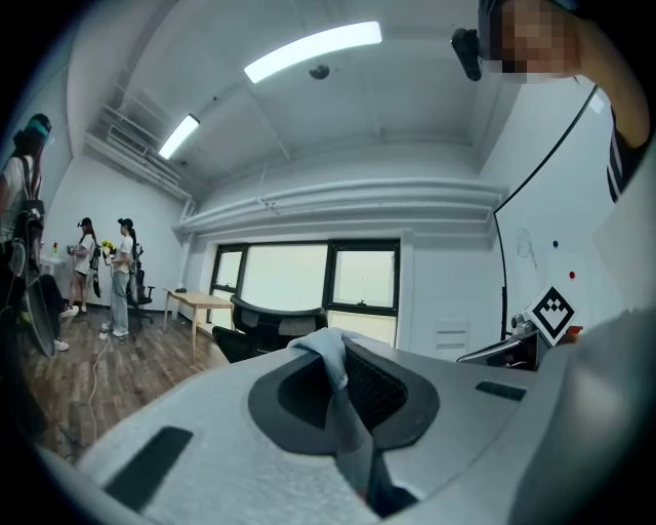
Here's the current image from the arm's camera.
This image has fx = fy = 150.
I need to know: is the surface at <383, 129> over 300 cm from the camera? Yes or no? no
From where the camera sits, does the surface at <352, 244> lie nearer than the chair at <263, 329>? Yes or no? no
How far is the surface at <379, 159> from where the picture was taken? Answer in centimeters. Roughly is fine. 174 cm
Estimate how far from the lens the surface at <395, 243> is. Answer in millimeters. 1838 mm
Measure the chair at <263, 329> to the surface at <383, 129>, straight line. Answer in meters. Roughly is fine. 2.61 m
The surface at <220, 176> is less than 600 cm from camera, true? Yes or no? yes
